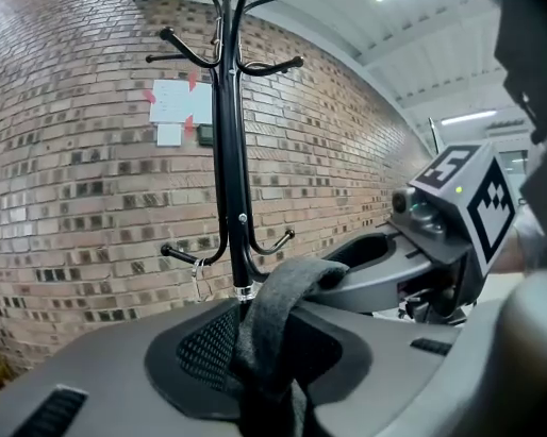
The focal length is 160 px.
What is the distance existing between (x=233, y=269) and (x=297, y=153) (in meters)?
0.740

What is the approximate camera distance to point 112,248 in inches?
15.35

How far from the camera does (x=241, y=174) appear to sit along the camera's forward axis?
9.30 inches

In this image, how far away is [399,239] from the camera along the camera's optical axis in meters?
0.129

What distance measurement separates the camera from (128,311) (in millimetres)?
406

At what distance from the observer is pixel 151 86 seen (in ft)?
1.390

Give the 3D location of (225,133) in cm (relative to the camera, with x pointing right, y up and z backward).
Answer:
(-7.3, 13.4, -22.5)

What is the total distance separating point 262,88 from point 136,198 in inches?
30.60

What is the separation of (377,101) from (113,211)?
2.500m

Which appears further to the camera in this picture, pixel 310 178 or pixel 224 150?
pixel 310 178

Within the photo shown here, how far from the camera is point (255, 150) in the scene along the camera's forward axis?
68.4 cm

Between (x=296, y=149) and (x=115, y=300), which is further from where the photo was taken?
(x=296, y=149)

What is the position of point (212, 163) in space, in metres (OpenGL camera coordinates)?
(-0.237, 0.221, -0.583)

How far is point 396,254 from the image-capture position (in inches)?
4.46

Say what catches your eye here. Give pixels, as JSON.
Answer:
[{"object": "grey fabric strap", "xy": [274, 299]}]

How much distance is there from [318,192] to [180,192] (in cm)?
71.0

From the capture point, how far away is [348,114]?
3.649 ft

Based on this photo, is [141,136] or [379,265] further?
[141,136]
